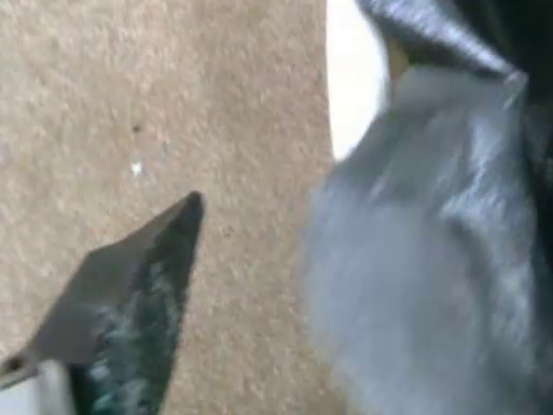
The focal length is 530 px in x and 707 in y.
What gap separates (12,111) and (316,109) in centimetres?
21.6

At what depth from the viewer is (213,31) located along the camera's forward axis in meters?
0.396

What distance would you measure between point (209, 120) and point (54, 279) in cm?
13.0

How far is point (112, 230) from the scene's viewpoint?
37.1 centimetres

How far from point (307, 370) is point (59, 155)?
0.674 ft

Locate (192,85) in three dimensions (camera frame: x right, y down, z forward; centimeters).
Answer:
(-6.0, -6.7, 38.9)

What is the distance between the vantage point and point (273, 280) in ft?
1.172

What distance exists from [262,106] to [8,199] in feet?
0.590

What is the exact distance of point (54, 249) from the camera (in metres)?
0.369

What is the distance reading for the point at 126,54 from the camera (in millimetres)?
395

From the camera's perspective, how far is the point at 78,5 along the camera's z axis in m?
0.403

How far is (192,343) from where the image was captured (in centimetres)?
35.1

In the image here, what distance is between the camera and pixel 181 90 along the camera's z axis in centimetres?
38.9

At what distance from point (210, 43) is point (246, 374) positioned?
18.1 centimetres

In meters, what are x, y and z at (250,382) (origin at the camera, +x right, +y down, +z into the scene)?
(-0.015, 0.083, 0.344)

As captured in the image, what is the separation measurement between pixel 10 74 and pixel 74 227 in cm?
10.2

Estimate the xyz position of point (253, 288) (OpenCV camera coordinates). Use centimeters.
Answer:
(-1.4, 4.0, 35.7)

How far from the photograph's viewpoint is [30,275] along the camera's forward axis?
366 millimetres
